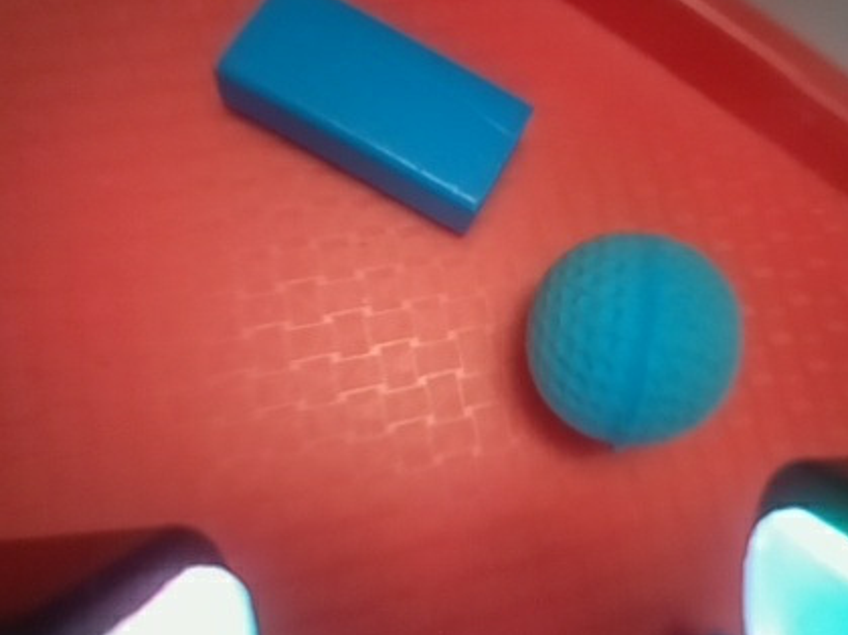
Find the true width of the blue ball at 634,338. 4 cm
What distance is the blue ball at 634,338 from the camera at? 11 cm
